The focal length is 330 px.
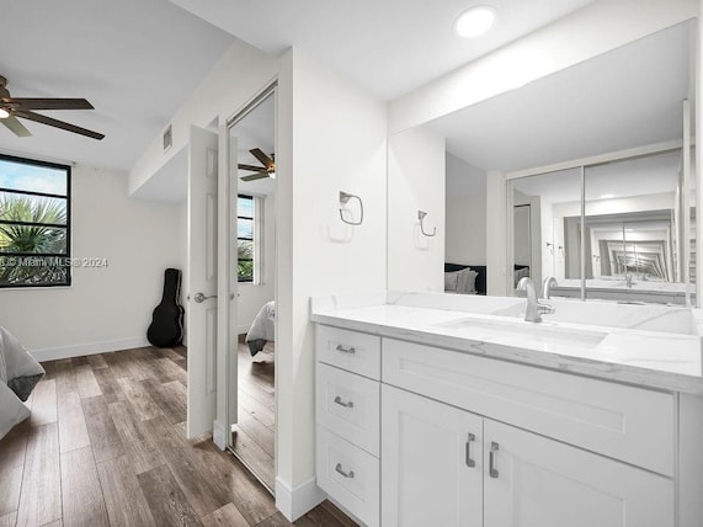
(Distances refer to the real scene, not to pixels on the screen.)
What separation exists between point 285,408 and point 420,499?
676 millimetres

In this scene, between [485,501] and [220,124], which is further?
[220,124]

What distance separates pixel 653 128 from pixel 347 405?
1572 millimetres

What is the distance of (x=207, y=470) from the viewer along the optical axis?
1.77 meters

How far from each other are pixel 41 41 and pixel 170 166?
4.26 feet

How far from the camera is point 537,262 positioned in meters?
1.51

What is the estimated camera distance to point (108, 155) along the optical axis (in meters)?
3.84

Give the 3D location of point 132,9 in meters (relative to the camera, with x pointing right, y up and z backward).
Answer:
(-1.14, 1.32, -1.66)

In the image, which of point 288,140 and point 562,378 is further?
point 288,140

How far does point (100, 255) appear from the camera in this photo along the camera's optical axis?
423 centimetres

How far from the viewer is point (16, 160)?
3725 millimetres

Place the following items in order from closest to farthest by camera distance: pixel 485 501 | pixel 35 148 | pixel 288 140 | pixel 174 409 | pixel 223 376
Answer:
pixel 485 501, pixel 288 140, pixel 223 376, pixel 174 409, pixel 35 148

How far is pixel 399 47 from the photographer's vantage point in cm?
149

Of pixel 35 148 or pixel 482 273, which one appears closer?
pixel 482 273

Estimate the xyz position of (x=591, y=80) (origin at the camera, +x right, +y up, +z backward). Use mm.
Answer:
(934, 713, -1305)

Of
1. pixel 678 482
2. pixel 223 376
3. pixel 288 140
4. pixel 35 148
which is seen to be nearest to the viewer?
pixel 678 482

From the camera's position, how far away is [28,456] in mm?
1891

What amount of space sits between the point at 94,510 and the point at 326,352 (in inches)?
51.3

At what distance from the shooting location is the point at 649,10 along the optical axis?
1116mm

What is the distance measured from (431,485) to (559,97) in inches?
62.8

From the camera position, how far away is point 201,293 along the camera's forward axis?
2037mm

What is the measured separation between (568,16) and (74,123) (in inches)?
152

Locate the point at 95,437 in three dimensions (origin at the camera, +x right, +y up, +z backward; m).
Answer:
(-1.70, -1.16, -2.10)
